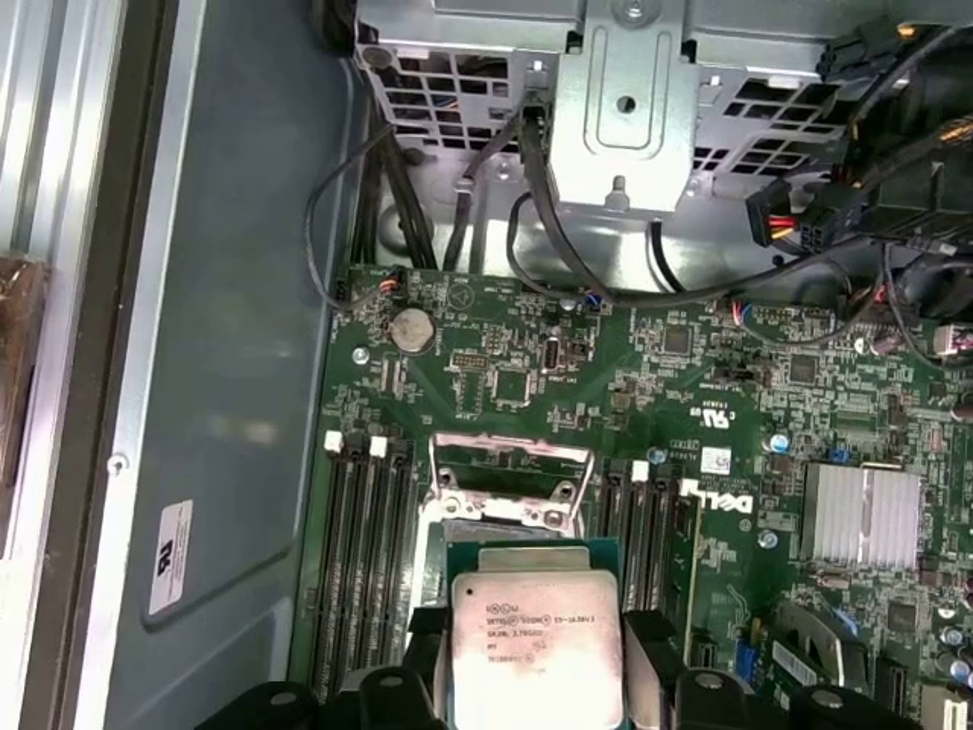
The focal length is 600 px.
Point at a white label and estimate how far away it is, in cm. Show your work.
Location: (172, 555)
Edges: (163, 611), (178, 504)
Apparent size = √((178 − 163)² + (611 − 504)²) = 108 px
True size ≈ 3.1 cm
Depth = focal length × true size ÷ apparent size = 600 × 3.1 ÷ 108 = 17.2 cm
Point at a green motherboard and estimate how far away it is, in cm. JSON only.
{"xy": [608, 367], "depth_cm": 27.9}
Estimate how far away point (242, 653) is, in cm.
24.0
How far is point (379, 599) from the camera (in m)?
0.276
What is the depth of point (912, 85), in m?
0.201
